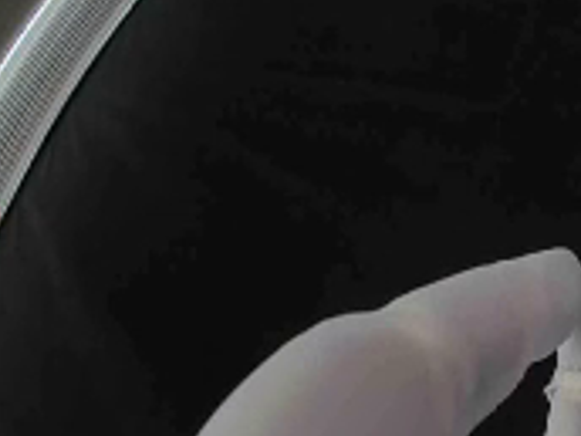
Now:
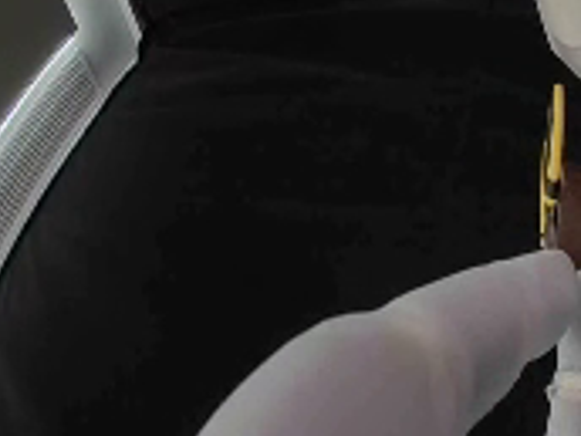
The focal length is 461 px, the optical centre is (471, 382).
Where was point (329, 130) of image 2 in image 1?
[389, 13]
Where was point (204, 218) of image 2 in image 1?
[257, 91]
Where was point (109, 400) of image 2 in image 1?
[155, 266]
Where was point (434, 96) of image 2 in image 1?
out of view
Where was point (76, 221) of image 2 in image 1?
[124, 93]
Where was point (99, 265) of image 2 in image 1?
[148, 135]
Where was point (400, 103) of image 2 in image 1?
out of view
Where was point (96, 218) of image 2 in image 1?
[145, 90]
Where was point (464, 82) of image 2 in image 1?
out of view
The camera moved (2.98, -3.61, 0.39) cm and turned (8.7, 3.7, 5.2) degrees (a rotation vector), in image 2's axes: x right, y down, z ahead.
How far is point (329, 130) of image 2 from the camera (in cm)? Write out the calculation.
Match in image 1: (389, 13)
Lens distortion: too large to triangulate
Estimated depth ≈ 103.0 cm
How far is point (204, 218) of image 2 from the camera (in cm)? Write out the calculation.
Match in image 1: (257, 91)
Lens distortion: too large to triangulate
Estimated depth ≈ 91.7 cm
